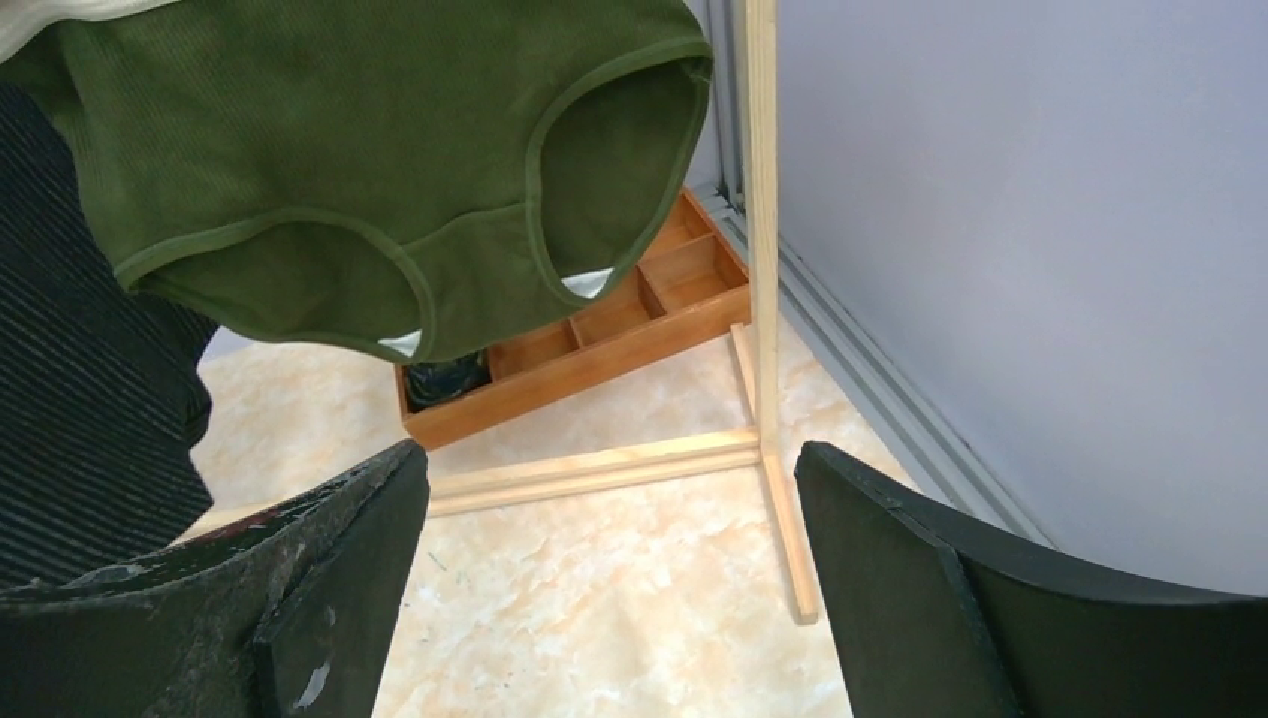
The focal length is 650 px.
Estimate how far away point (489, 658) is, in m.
0.470
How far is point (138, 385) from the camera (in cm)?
34.0
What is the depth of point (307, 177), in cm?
26.5
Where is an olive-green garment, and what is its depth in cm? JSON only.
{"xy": [362, 163], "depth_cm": 27.3}
